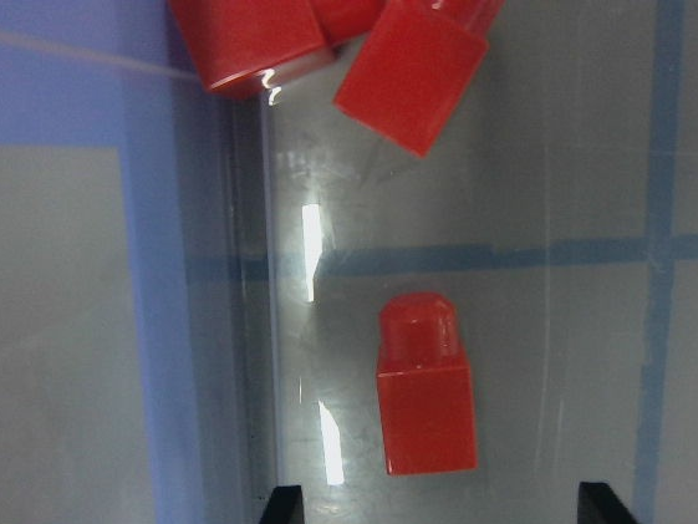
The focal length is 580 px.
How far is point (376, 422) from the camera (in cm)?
23.3
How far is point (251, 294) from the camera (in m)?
0.22
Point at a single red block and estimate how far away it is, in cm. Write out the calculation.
Pixel: (427, 387)
Opposite edges: (416, 292), (432, 473)
Apparent size = √((432 − 416)² + (473 − 292)²) = 182 px
Real size ≈ 6.2 cm
Distance = focal length × real size / apparent size = 580 × 6.2 / 182 = 19.8 cm
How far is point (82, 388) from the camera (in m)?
0.14
